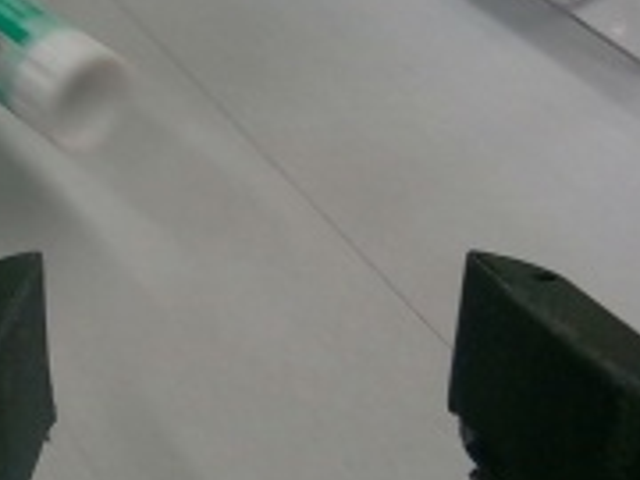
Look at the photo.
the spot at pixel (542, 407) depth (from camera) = 8.4 centimeters.
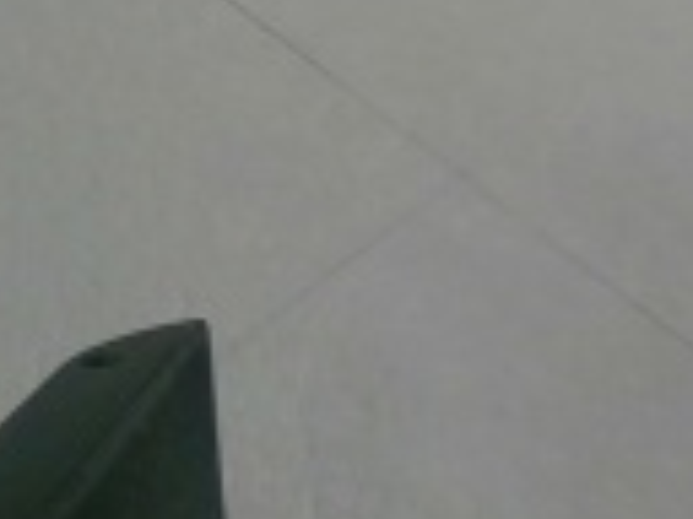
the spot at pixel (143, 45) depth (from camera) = 21.0 centimeters.
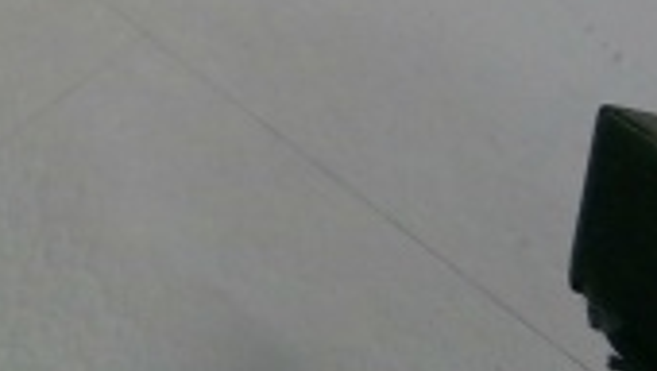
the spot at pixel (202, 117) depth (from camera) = 18.0 centimeters.
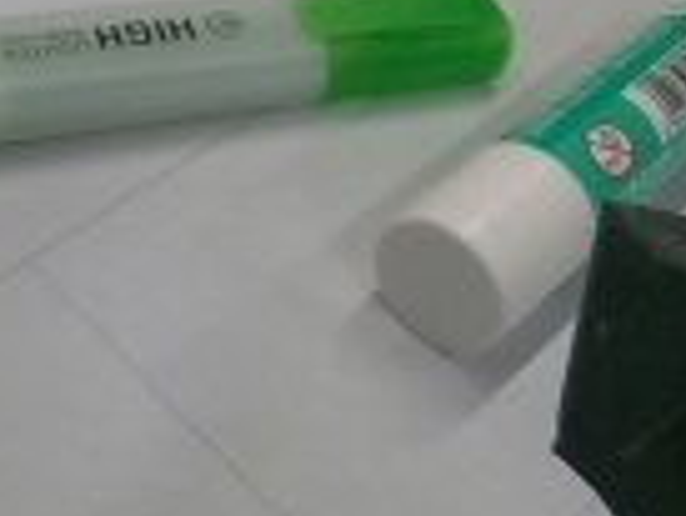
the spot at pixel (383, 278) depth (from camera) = 18.8 centimeters.
